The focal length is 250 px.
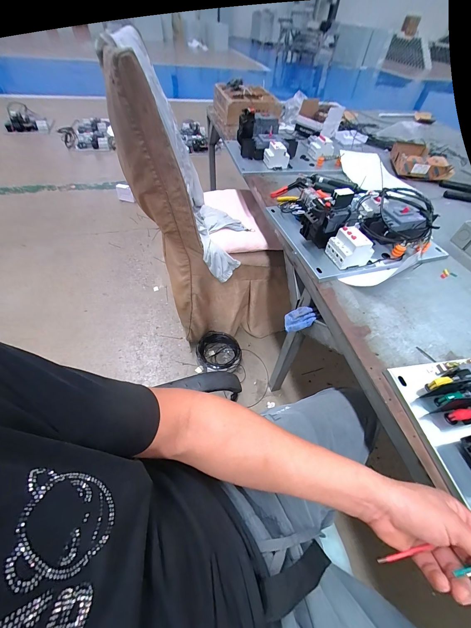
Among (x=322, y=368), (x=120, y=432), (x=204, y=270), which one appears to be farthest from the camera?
(x=322, y=368)

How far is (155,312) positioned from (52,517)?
116.2cm

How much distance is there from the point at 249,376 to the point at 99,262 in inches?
42.37

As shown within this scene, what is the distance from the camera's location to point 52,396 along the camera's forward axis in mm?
201

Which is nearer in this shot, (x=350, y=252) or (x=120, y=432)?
(x=120, y=432)

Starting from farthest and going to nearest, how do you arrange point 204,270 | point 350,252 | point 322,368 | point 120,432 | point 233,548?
point 322,368
point 204,270
point 350,252
point 233,548
point 120,432

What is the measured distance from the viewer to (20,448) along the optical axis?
0.17 m

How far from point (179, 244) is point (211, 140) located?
1.13m

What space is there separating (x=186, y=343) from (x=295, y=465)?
3.032 feet

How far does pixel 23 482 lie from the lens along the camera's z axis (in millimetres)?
158

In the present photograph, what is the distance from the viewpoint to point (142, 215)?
1840 mm

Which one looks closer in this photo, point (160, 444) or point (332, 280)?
point (160, 444)

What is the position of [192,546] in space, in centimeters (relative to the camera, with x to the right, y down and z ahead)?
(-4.0, 21.7, 23.5)

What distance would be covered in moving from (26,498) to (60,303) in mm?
1406

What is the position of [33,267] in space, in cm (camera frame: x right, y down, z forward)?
(-114.5, -26.5, 143.0)

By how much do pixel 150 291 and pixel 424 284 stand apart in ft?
3.86

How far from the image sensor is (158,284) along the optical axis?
1.38 meters

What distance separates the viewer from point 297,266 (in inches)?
25.90

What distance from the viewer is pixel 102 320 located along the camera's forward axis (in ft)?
3.99

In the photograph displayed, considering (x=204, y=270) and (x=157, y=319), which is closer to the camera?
(x=204, y=270)

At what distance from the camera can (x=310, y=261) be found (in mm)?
674

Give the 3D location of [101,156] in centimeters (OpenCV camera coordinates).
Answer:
(-120.8, -141.8, 227.6)

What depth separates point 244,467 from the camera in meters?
0.30
